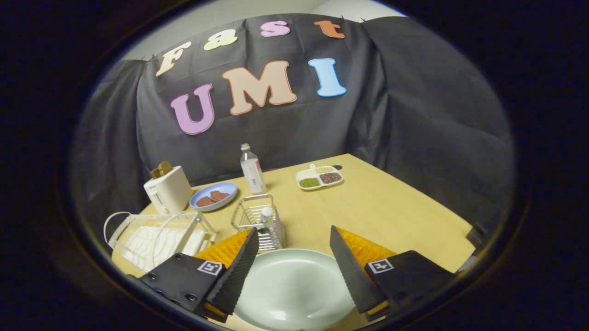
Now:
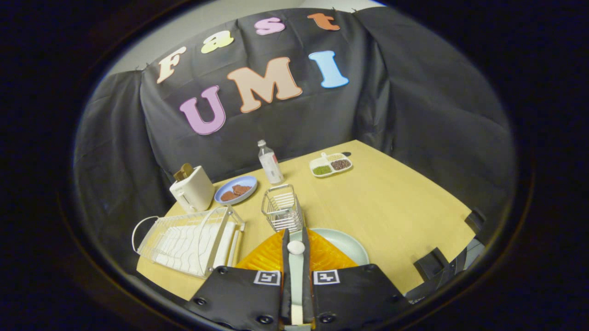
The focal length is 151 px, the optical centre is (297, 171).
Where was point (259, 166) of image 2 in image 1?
[242, 173]
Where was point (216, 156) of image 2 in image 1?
[200, 159]
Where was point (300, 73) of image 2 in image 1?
[297, 78]
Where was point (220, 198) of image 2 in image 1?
[195, 203]
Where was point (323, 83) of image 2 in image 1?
[319, 91]
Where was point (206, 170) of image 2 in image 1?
[186, 172]
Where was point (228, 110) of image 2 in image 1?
[218, 110]
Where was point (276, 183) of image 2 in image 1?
[257, 193]
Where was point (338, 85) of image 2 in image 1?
[335, 94]
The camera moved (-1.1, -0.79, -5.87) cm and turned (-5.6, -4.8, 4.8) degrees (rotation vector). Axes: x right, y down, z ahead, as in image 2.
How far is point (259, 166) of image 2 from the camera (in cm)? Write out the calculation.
Same point in image 1: (242, 173)
Lens distortion: small
With the camera's turn undone = (242, 173) rotated by (5.6, 4.8, -4.8) degrees = (256, 162)
Parallax in y = 162 - 166 = -4 px, too small to triangulate
Estimated depth ≈ 90.3 cm
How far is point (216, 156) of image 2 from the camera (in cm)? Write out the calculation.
Same point in image 1: (200, 159)
Lens distortion: too large to triangulate
Estimated depth ≈ 84.5 cm
